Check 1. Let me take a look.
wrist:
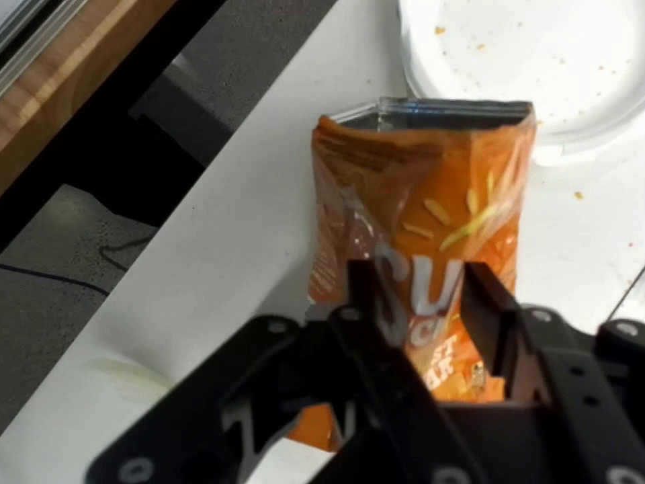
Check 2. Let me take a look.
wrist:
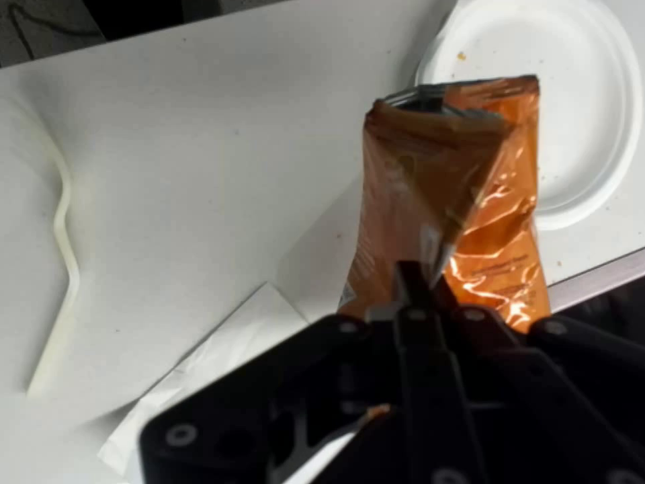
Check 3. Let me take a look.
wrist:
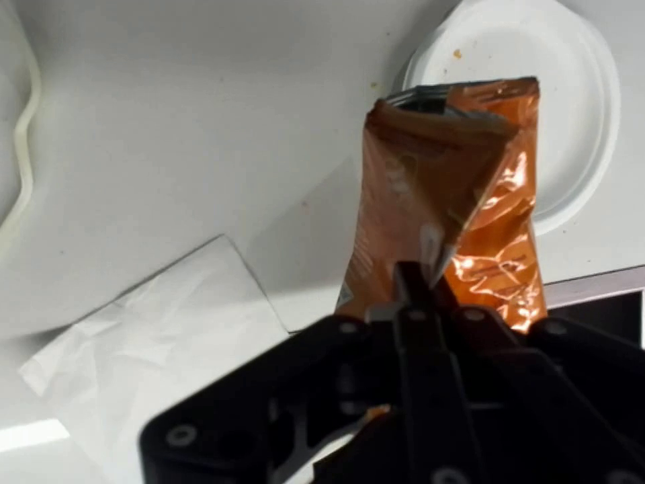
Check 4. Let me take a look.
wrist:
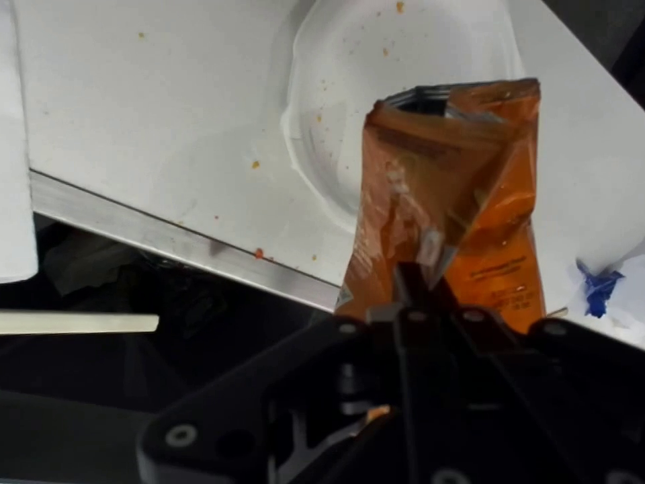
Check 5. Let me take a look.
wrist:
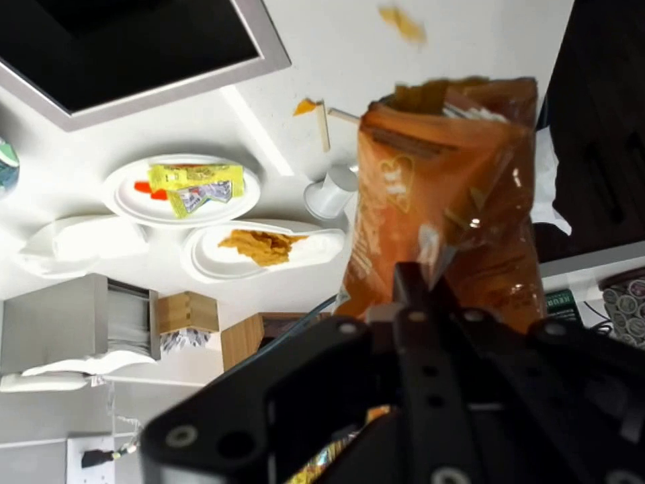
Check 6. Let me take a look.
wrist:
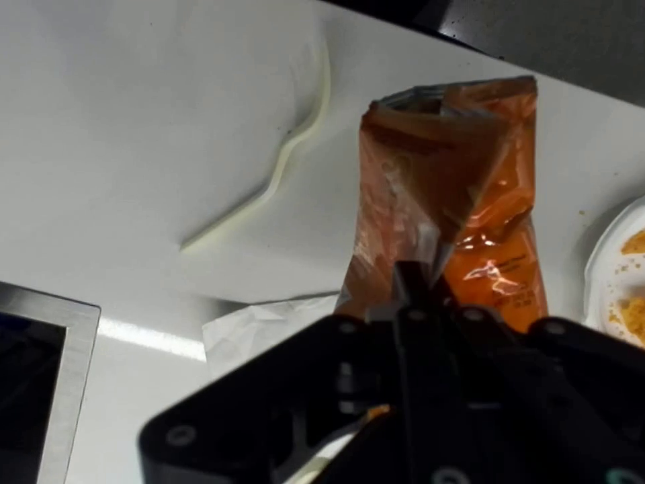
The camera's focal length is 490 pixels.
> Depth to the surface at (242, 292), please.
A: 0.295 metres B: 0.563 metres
A
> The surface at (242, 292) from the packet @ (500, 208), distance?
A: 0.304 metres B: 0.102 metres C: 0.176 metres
C
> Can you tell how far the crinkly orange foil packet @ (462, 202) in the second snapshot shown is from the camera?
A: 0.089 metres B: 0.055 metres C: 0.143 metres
C
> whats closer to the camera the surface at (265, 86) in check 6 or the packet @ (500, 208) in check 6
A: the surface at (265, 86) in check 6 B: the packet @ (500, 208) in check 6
B
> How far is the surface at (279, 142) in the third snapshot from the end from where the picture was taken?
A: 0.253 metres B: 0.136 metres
A
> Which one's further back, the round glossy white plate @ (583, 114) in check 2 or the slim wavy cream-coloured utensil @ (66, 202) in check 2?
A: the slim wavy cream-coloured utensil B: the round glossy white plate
B
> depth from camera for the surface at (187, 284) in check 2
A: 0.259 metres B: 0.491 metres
A
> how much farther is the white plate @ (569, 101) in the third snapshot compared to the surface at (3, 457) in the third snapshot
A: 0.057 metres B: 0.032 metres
A
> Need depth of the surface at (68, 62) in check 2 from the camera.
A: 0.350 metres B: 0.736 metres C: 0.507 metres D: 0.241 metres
D
